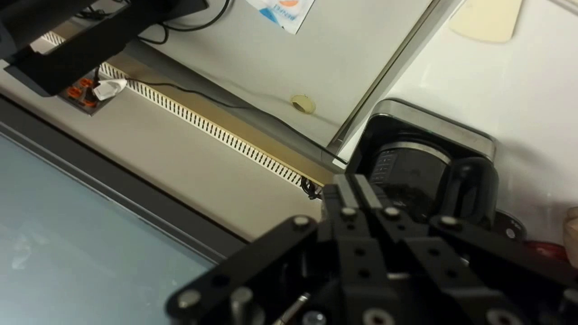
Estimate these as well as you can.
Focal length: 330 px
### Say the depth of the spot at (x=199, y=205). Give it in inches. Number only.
30.7

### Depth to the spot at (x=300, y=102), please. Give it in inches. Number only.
34.0

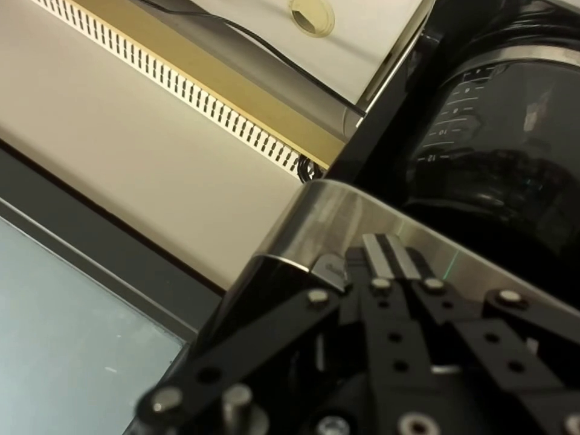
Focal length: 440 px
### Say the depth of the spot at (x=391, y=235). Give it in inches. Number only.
6.6

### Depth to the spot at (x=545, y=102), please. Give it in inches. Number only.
9.8

